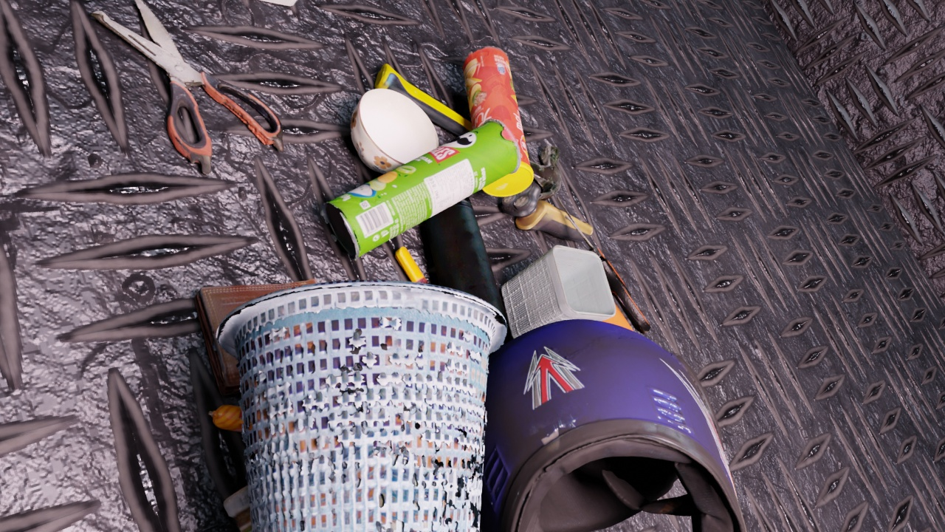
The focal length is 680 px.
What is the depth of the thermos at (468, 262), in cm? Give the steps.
Edges: (462, 200), (504, 324)
Actual size across the view ~ 15.7 cm
Apparent size = sqrt((504 - 462)**2 + (324 - 200)**2) = 131 px
Depth = focal length * actual size / apparent size = 680 * 15.7 / 131 = 81.5 cm
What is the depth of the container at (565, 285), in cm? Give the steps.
Edges: (502, 297), (606, 277)
Actual size across the view ~ 13.5 cm
Apparent size = sqrt((606 - 502)**2 + (297 - 277)**2) = 106 px
Depth = focal length * actual size / apparent size = 680 * 13.5 / 106 = 86.6 cm
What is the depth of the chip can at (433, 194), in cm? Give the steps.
Edges: (335, 236), (513, 142)
Actual size across the view ~ 23.0 cm
Apparent size = sqrt((513 - 335)**2 + (236 - 142)**2) = 201 px
Depth = focal length * actual size / apparent size = 680 * 23.0 / 201 = 77.8 cm
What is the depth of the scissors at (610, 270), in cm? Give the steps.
Edges: (561, 206), (641, 332)
Actual size across the view ~ 21.3 cm
Apparent size = sqrt((641 - 561)**2 + (332 - 206)**2) = 149 px
Depth = focal length * actual size / apparent size = 680 * 21.3 / 149 = 97.2 cm
